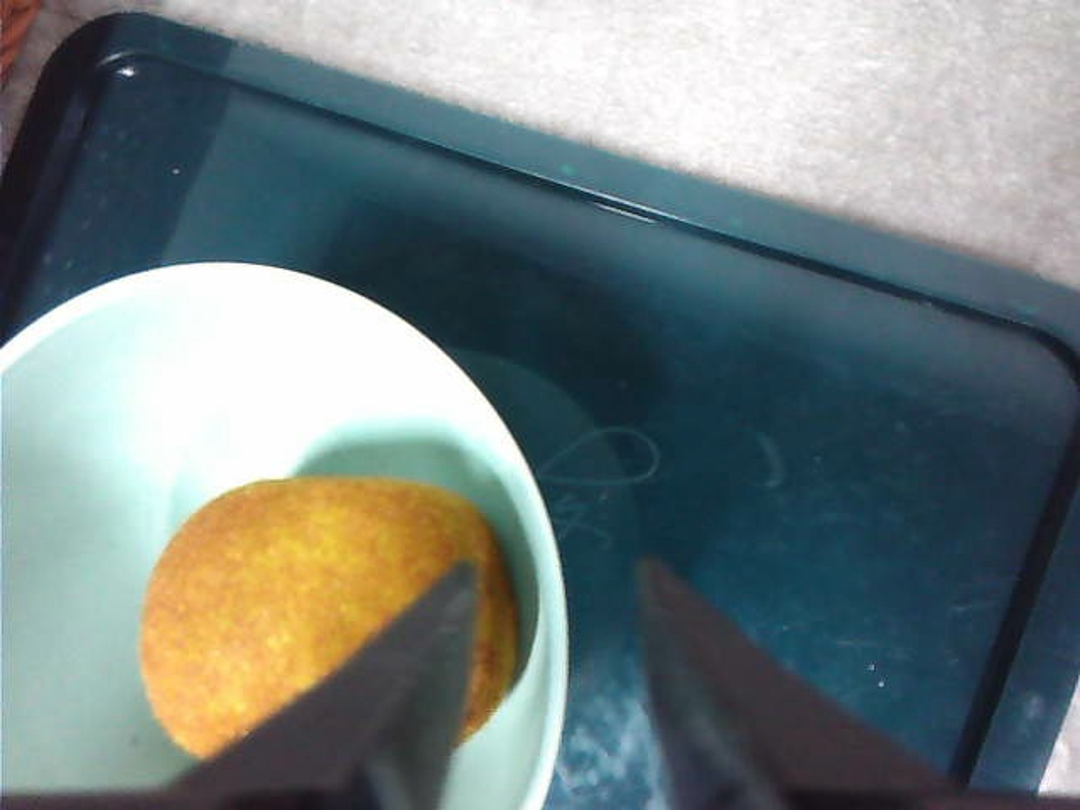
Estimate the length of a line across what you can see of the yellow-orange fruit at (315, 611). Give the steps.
Physical size: about 6.8 cm
Edges: (142, 624), (514, 598)
Apparent size = sqrt((514 - 142)^2 + (624 - 598)^2) = 373 px
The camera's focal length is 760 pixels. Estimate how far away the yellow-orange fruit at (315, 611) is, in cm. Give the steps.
Distance = focal length * physical size / apparent size = 760 * 6.8 / 373 = 13.9 cm
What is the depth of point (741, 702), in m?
0.079
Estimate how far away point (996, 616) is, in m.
0.152
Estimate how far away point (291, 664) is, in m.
0.126
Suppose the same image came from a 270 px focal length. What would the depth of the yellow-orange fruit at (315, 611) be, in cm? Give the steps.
Distance = focal length * physical size / apparent size = 270 * 6.8 / 373 = 4.9 cm
